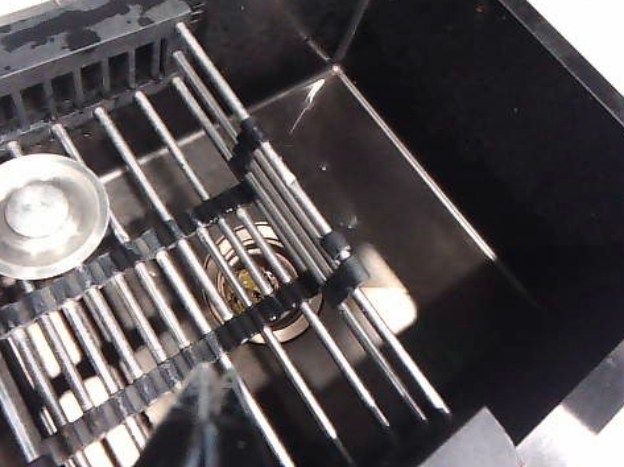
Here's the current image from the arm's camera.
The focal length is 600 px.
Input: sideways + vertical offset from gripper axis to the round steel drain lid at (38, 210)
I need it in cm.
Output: left: 14.1cm, down: 13.6cm
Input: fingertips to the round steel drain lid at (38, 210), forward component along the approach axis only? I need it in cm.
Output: 24.7cm
